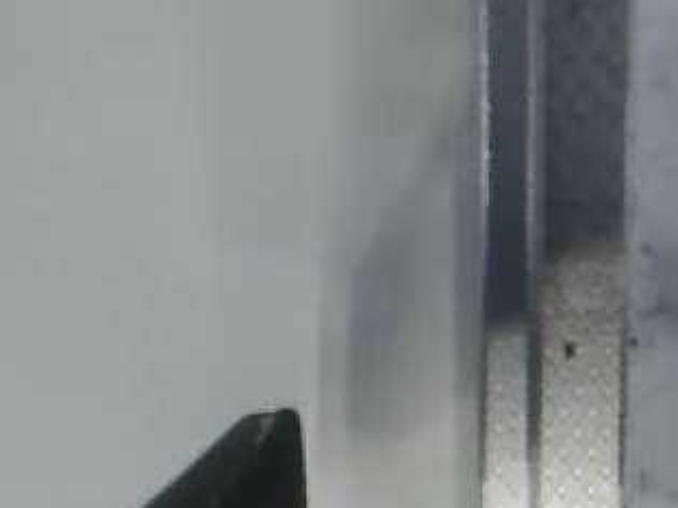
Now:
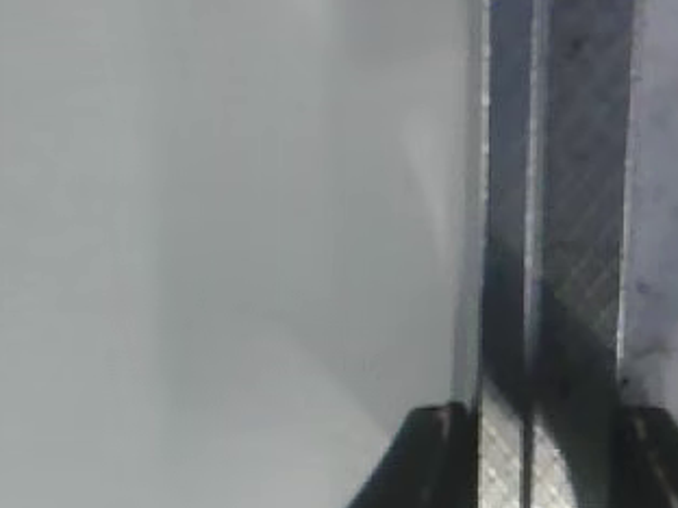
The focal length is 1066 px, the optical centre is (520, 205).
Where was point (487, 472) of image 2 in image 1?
[494, 428]
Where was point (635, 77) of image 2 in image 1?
[633, 53]
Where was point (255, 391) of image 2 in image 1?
[290, 349]
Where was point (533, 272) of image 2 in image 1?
[535, 231]
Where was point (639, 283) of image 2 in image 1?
[643, 244]
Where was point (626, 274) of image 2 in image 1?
[630, 236]
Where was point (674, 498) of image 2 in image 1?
on the gripper
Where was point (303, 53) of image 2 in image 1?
[336, 34]
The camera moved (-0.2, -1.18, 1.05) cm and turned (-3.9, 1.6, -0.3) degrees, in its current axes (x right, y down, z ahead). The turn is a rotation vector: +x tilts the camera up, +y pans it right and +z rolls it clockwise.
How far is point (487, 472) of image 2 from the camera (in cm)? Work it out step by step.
In image 1: (494, 428)
Lens distortion: small
Corrected for the turn = (494, 428) rotated by (3.9, -1.6, 0.3) degrees = (464, 353)
Shift in y = 353 - 472 = -119 px
Pixels from centre = 353 - 205 = 148 px
Depth = (focal length · move down - pixels from centre · move ahead) / shift = (1066 · (-1.18) - 148 · 1.05) / (-119) = (-1257.88 - 155.4) / (-119) = -1413.28 / (-119) = 11.9 cm
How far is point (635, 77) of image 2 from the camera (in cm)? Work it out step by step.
In image 1: (633, 53)
Lens distortion: small
Corrected for the turn = (633, 53) rotated by (3.9, -1.6, 0.3) degrees = (605, -21)
Shift in y = -21 - 77 = -98 px
Pixels from centre = -21 - 205 = -226 px
Depth = (focal length · move down - pixels from centre · move ahead) / shift = (1066 · (-1.18) - (-226) · 1.05) / (-98) = (-1257.88 - (-237.3)) / (-98) = -1020.58 / (-98) = 10.4 cm
